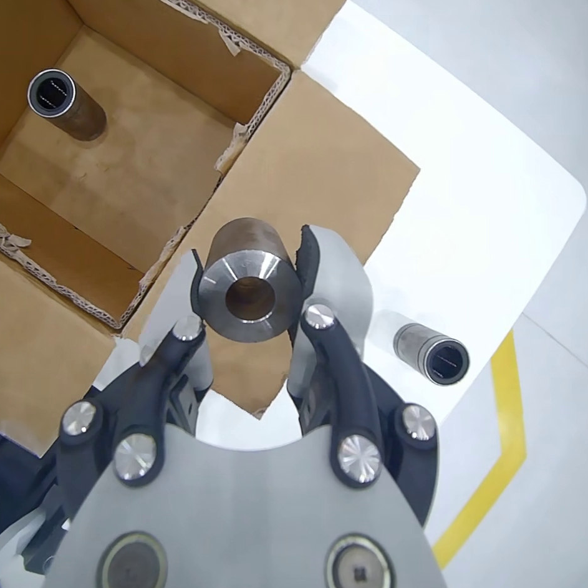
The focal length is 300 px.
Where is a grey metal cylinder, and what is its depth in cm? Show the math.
Location: (55, 96)
Opposite edges: (51, 122), (83, 89)
Size in pixels = √((83 − 51)² + (122 − 89)²) = 46 px
Physical size ≈ 4.8 cm
Depth = focal length × physical size ÷ size in pixels = 300 × 4.8 ÷ 46 = 31.3 cm
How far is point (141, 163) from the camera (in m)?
0.361
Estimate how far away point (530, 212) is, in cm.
36.3
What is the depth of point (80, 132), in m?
0.336
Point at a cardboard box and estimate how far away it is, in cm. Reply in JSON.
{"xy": [22, 244], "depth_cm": 22.7}
